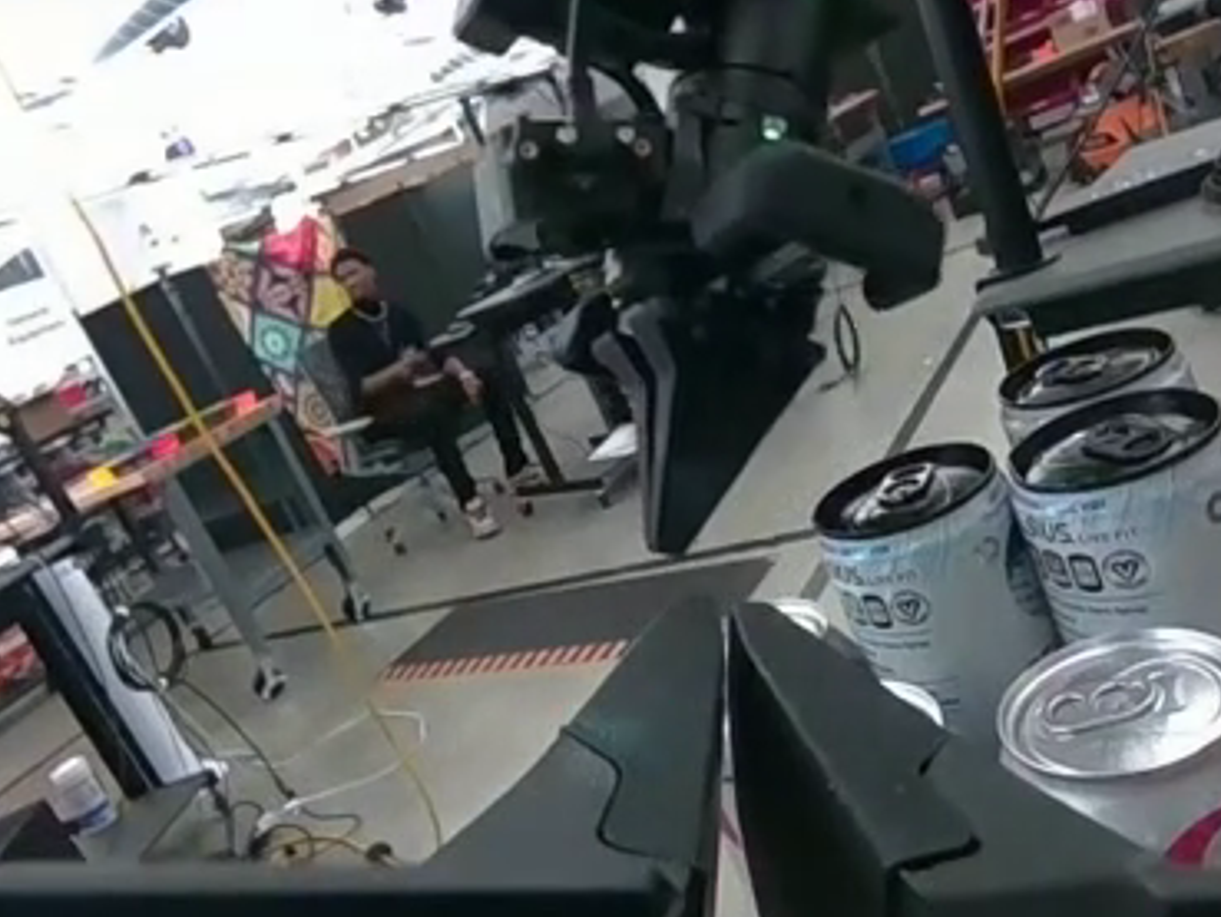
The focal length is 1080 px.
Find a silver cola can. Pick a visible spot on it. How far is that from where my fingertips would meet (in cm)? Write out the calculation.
Where the fingertips would meet: pixel (724, 644), depth ≈ 11.0 cm
Silver cola can: pixel (928, 557), depth ≈ 28.2 cm
Ahead = object depth - fingertip depth = 28.2 - 11.0 = 17.2 cm
Right of the fingertips ≈ 7.0 cm
Down from the fingertips ≈ 0.8 cm
Distance = √(ahead² + right² + down²) = √(17.2² + 7.0² + 0.8²) = 18.6 cm
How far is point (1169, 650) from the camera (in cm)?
24.1
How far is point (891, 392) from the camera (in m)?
4.044
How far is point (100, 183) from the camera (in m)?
4.645
